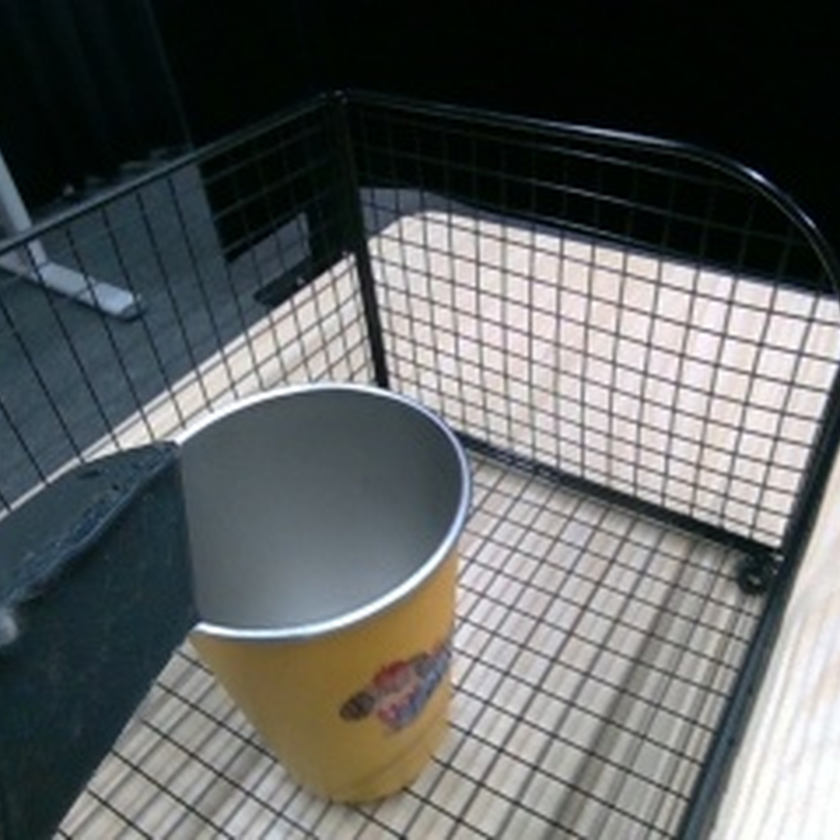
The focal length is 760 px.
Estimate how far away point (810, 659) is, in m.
0.280
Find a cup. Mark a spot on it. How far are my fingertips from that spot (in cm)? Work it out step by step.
Where the fingertips would meet: pixel (548, 463), depth: about 11.2 cm
Cup: pixel (327, 463), depth: about 23.2 cm
Ahead = object depth - fingertip depth = 23.2 - 11.2 = 12.0 cm
Right of the fingertips: about -5.6 cm
Down from the fingertips: about 0.7 cm
Distance = sqrt(ahead^2 + right^2 + down^2) = sqrt(12.0^2 + (-5.6)^2 + 0.7^2) = 13.3 cm
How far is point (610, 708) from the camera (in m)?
0.269
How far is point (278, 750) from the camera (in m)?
0.215
